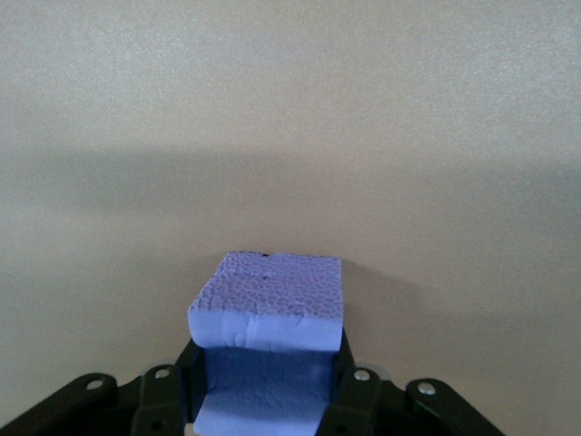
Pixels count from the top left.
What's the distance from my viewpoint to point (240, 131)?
approx. 16.6 centimeters
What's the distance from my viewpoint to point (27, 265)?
approx. 20.4 centimeters
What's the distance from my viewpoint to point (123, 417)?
approx. 10.4 centimeters
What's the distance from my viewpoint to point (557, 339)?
approx. 17.2 centimeters
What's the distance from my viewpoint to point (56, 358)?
approx. 22.0 centimeters
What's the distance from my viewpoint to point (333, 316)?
approx. 13.2 centimeters
